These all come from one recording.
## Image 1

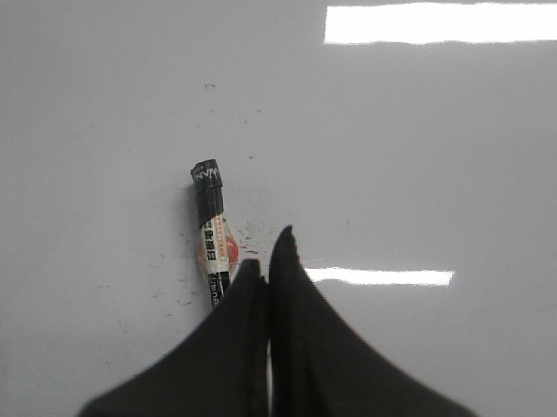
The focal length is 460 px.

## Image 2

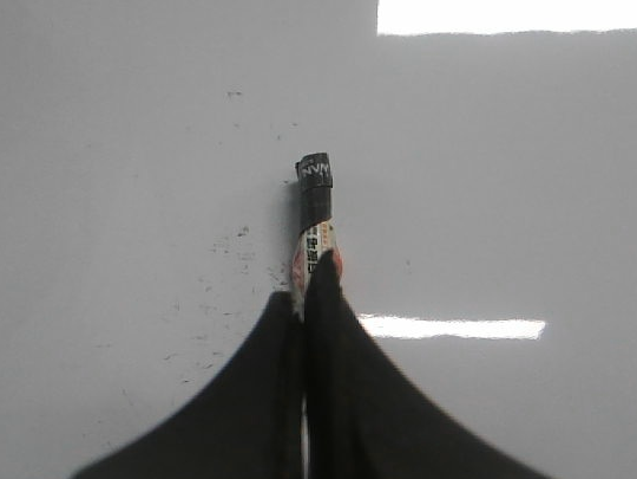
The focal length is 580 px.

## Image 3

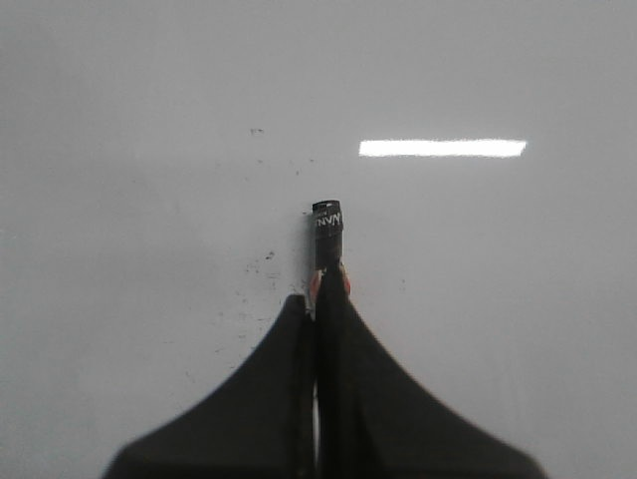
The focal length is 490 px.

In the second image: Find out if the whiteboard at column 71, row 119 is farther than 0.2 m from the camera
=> yes
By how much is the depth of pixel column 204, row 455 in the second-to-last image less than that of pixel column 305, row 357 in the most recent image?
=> 0.04 m
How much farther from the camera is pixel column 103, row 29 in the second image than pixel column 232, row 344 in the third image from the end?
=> 0.30 m
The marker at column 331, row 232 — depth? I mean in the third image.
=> 0.33 m
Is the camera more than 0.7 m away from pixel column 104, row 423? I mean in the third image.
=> no
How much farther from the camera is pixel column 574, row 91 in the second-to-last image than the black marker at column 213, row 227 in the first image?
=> 0.05 m
